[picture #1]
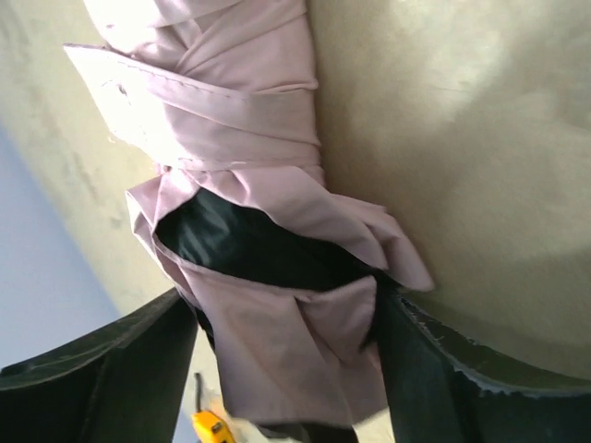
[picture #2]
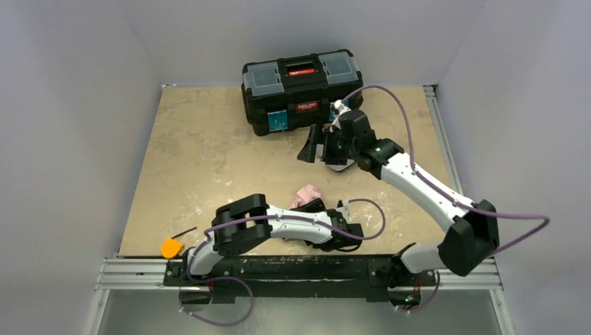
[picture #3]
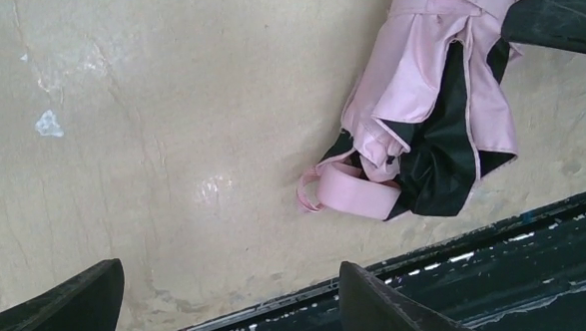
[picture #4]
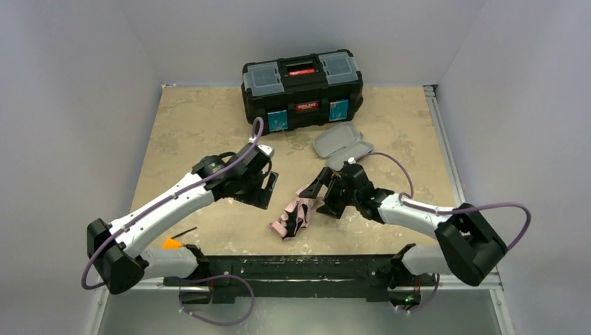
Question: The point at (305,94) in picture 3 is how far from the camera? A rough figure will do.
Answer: Approx. 0.28m

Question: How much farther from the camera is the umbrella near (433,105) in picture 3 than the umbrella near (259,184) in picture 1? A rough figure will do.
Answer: 0.12m

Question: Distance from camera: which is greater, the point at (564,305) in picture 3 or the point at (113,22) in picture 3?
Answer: The point at (564,305) in picture 3

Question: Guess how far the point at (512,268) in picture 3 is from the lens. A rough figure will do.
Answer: Approx. 0.34m

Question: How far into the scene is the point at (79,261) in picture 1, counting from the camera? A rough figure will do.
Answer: Approx. 0.67m

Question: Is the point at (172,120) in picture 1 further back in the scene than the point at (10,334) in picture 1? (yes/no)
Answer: No

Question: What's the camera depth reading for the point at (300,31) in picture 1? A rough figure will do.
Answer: Approx. 0.12m

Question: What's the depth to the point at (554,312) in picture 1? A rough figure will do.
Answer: Approx. 0.10m

